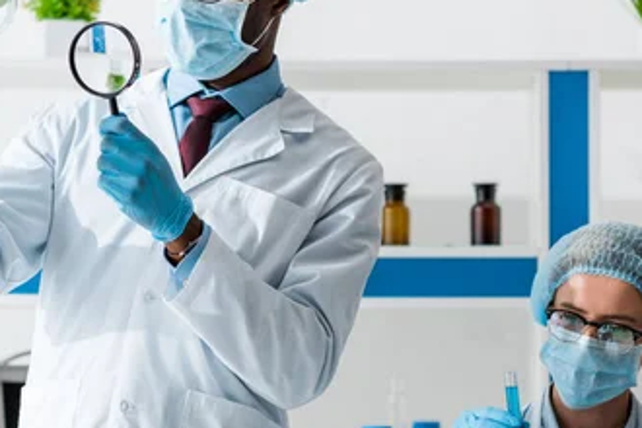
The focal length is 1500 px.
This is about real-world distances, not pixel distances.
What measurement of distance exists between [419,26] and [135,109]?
1559mm

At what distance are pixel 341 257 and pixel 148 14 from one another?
5.71ft

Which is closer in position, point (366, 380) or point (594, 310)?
point (594, 310)

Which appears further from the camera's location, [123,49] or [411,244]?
[411,244]

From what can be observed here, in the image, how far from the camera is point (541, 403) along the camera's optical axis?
2.21 metres

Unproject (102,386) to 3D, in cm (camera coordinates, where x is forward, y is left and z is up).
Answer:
(196, 28, -22)

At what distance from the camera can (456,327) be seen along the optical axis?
3.53 m

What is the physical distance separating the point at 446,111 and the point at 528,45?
25cm

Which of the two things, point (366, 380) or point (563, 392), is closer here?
point (563, 392)

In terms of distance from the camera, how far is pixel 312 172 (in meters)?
2.06

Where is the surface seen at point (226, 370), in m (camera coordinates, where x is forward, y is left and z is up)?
(1.96, 0.12, -0.20)

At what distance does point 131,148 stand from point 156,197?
0.06m

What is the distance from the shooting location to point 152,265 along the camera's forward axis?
197 centimetres

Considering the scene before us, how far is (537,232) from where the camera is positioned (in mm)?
3158

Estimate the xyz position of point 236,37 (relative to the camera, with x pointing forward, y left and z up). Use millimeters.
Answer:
(2047, 115, 239)

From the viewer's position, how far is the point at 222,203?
203cm

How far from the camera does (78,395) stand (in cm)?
196

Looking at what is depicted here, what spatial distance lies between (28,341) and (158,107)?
155 cm

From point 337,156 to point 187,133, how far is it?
21cm

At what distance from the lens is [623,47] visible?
353 centimetres

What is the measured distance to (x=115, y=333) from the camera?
1.98 meters
